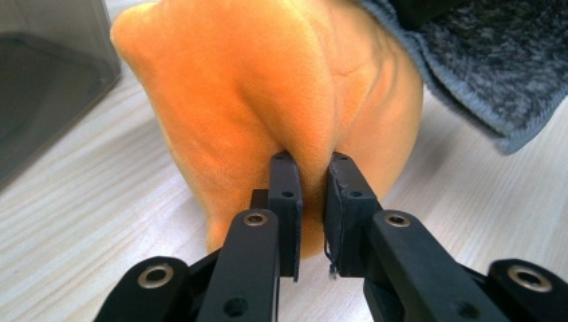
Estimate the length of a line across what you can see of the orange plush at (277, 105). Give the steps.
True size ≈ 10.5 cm
Edge pixels: (173, 154), (401, 48)
Apparent size = √((401 - 173)² + (154 - 48)²) = 251 px
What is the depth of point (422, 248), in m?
0.059
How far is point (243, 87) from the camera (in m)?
0.090
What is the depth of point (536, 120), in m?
0.117
